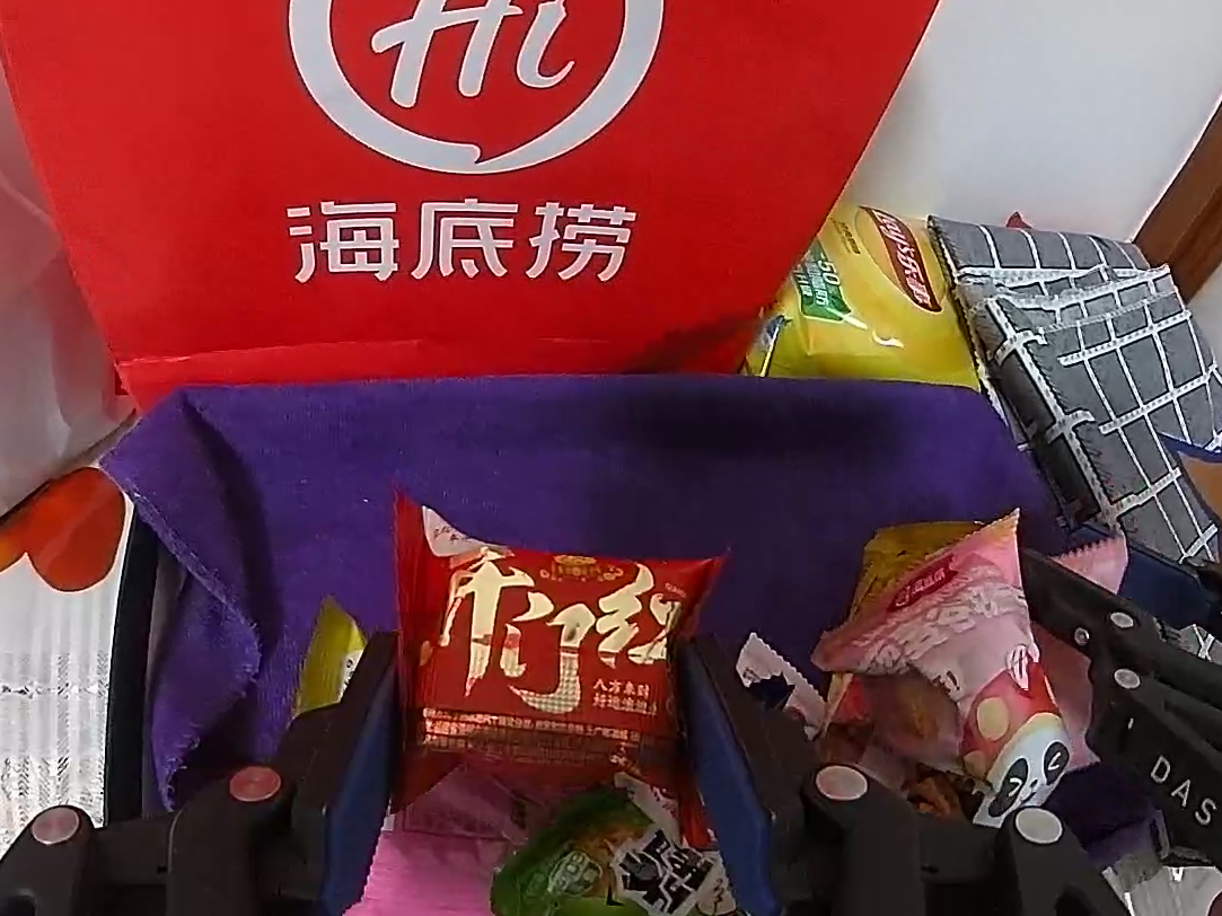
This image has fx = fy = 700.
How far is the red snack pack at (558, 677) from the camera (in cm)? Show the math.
Physical span ≈ 4.5 cm
Edges: (400, 648), (674, 699)
Apparent span = √((674 − 400)² + (699 − 648)²) = 279 px
Distance = focal length × physical span / apparent span = 700 × 4.5 / 279 = 11.3 cm
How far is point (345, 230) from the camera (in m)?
0.171
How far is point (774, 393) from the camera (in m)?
0.243
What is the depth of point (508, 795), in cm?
12.4
